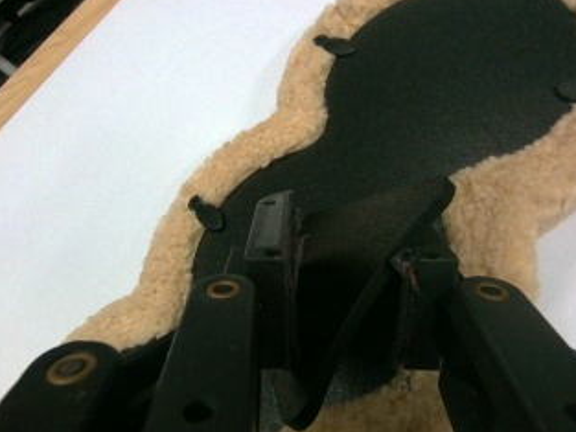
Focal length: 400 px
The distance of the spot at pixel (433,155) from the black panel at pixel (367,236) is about 3.7 centimetres.
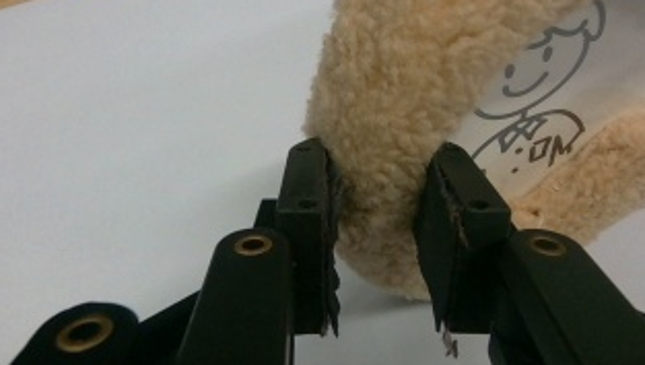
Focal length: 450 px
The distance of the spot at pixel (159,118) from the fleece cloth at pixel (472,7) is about 18.4 centimetres.
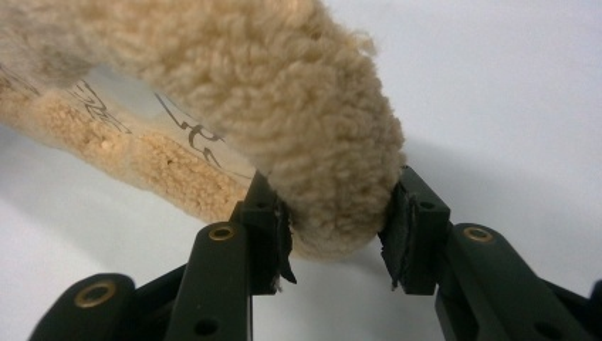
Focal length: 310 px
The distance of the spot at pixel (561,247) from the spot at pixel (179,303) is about 14.7 centimetres.
